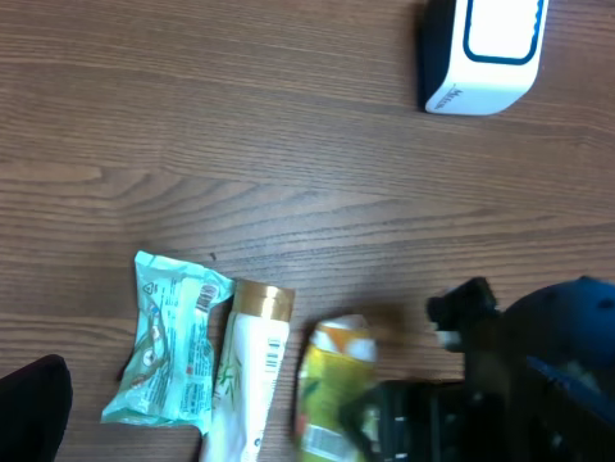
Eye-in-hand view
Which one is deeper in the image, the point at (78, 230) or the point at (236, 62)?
the point at (236, 62)

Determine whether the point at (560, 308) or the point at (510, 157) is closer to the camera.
the point at (560, 308)

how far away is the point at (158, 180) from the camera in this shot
13.6 inches

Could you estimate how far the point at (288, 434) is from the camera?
13.8 inches

